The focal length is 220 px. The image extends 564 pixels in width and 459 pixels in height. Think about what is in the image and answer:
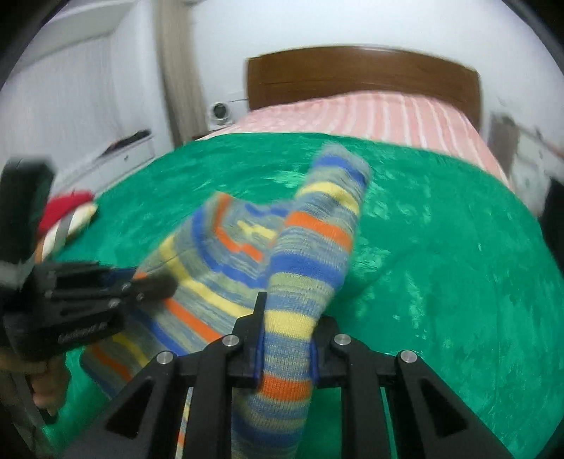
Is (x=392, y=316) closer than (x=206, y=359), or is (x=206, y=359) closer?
(x=206, y=359)

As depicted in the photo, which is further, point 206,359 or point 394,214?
point 394,214

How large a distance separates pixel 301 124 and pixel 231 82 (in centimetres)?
130.2

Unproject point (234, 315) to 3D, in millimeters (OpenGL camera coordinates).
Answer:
(-33, -48, -138)

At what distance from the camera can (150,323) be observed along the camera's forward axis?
5.15 inches

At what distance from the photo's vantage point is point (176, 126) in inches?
78.48

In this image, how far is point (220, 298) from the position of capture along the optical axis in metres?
0.147

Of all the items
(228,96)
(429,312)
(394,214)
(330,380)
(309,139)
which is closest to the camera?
(330,380)

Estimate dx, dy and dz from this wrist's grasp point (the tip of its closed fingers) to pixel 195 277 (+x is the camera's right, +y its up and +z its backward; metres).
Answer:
(-0.071, 0.009, -0.032)

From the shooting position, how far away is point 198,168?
2.098ft

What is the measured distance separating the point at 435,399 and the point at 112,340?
0.645ft

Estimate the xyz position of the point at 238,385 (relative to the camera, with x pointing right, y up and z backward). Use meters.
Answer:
(-0.016, -0.050, -0.064)

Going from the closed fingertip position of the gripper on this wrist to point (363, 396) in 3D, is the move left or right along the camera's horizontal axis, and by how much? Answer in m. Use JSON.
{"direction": "right", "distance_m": 0.021}

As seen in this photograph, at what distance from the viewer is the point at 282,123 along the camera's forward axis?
1.161m

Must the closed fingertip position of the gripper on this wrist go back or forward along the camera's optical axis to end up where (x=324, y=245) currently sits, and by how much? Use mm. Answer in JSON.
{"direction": "back", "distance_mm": 26}

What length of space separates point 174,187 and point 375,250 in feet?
1.759

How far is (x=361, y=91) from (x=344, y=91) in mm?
147

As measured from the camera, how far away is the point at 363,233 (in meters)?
0.311

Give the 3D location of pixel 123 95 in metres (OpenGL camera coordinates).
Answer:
(-1.750, 1.607, -1.471)

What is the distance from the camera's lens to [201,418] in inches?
1.57

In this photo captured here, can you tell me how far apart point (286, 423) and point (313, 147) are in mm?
726

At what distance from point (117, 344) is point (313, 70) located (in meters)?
1.871

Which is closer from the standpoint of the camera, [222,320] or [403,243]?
[222,320]

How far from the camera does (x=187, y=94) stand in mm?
1801

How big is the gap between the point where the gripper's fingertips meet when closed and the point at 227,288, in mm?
48

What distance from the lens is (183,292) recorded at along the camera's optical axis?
0.151 metres

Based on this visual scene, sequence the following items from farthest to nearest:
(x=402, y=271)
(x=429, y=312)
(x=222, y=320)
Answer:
(x=402, y=271)
(x=429, y=312)
(x=222, y=320)
